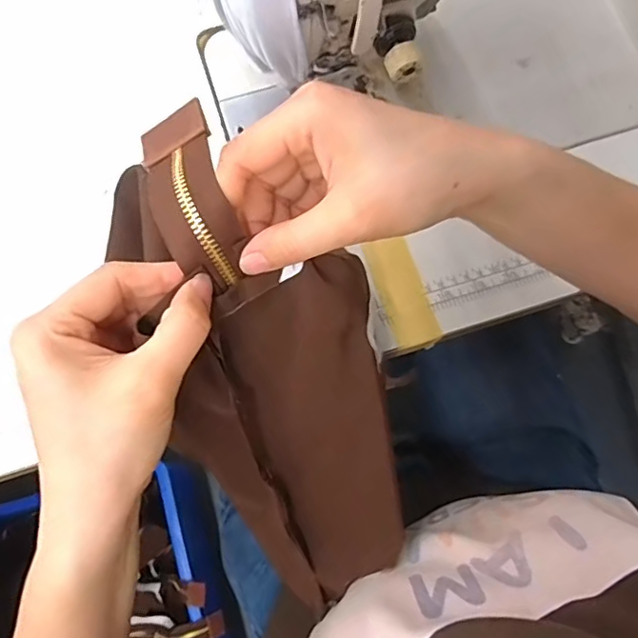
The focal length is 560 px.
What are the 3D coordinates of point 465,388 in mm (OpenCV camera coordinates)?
(153, 72, 581)

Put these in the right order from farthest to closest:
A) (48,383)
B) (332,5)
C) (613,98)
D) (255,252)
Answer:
(613,98) → (332,5) → (255,252) → (48,383)

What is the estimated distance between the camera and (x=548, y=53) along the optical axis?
1.435ft

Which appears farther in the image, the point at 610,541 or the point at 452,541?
the point at 452,541

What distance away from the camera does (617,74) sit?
43.9 cm

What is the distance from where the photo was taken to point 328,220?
0.718 feet

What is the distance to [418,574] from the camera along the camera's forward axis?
0.957 ft

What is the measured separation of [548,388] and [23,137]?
1.770 feet

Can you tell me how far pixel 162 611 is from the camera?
900mm

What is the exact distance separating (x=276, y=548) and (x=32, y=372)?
0.535ft

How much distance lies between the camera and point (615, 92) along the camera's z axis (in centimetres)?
43.5

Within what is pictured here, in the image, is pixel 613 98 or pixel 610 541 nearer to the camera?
pixel 610 541

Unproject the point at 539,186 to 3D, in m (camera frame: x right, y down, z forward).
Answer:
(0.092, -0.055, 0.232)

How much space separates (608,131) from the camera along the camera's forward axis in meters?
0.425

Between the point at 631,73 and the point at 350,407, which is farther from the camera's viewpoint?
the point at 631,73

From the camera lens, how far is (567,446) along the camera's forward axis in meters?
0.555

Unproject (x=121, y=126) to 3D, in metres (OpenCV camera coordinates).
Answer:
(-0.165, -0.161, 0.464)

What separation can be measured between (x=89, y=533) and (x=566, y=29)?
0.477 meters

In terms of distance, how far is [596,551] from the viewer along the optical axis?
256 millimetres

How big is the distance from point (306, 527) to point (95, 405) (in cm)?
14.3

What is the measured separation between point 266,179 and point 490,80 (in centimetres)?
27.2

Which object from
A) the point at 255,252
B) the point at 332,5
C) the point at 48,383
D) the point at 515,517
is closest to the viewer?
the point at 48,383

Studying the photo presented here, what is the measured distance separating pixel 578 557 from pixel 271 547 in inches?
6.05
